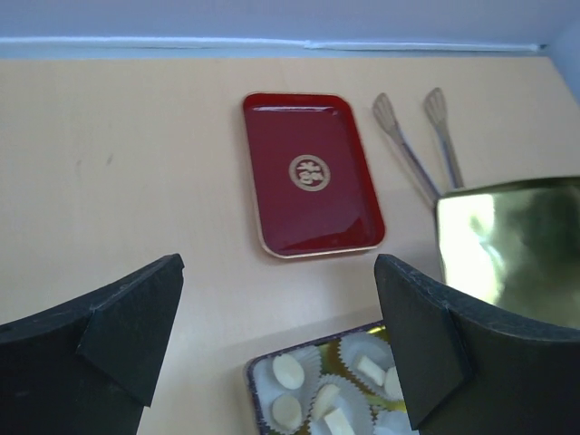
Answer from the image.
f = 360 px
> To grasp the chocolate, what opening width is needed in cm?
2.6 centimetres
